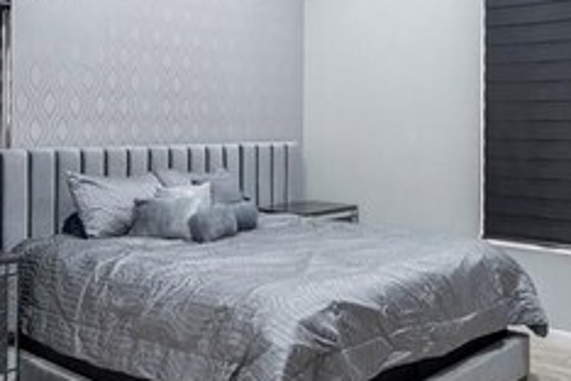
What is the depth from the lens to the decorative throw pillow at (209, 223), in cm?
395.6
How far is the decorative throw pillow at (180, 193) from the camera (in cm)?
412.1
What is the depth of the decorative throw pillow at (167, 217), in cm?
399.8
